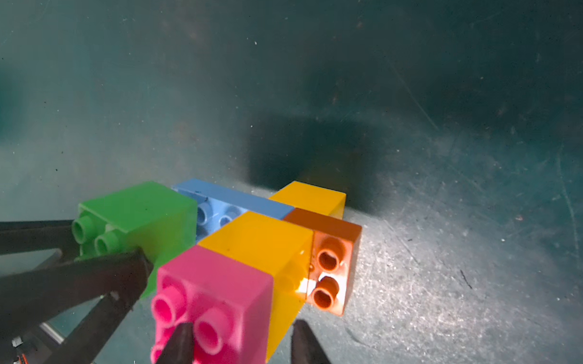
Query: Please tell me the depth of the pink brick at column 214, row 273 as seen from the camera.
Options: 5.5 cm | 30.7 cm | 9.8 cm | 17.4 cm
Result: 9.8 cm
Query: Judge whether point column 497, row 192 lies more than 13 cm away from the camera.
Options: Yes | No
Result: Yes
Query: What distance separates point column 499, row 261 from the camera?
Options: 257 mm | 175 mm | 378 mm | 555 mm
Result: 175 mm
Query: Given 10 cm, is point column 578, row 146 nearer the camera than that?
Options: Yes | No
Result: No
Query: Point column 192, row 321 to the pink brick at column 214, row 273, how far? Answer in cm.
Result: 1.4 cm.
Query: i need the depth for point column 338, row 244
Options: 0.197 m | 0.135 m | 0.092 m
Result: 0.135 m
